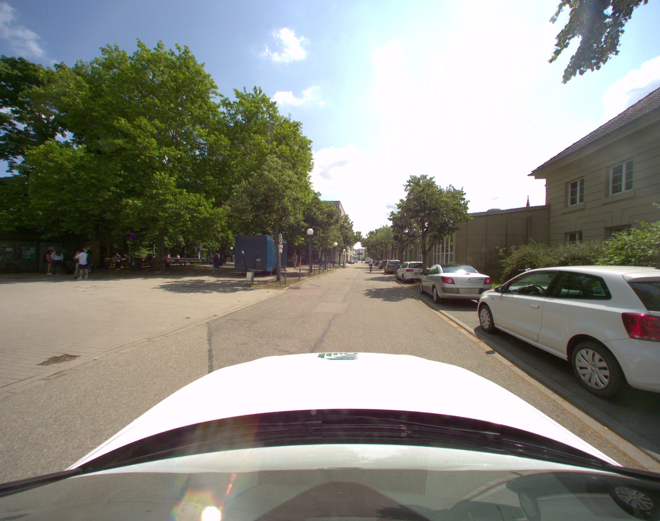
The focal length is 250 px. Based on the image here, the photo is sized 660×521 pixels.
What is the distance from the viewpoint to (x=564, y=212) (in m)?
15.4

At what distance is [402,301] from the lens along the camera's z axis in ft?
30.8

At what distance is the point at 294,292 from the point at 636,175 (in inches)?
661

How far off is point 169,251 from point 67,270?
20996 mm

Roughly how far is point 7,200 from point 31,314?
16119 mm

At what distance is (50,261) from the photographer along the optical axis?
16530 mm

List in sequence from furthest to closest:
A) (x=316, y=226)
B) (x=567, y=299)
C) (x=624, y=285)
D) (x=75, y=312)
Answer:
(x=316, y=226) > (x=75, y=312) > (x=567, y=299) > (x=624, y=285)

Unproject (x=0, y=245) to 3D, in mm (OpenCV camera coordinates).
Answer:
(-21529, -865, 15933)

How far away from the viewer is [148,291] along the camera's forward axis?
34.1 feet

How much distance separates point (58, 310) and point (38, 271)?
17760 millimetres

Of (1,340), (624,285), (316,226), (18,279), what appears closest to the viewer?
(624,285)

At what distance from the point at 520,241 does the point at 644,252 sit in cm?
1233

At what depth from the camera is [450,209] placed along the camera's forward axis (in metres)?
12.7

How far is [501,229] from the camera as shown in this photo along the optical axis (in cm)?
1709

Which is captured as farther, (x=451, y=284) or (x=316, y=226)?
(x=316, y=226)

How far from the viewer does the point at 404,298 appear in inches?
399

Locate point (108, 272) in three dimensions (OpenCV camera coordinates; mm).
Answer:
(-17016, 1030, 18556)

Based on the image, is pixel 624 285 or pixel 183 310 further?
pixel 183 310

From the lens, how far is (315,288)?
1376cm

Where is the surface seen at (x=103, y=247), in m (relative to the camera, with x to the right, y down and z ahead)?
(-24.99, -1.27, 26.66)

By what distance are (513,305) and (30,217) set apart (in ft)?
81.8

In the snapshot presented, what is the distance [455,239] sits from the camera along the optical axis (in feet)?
57.5

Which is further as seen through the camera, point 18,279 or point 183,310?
point 18,279
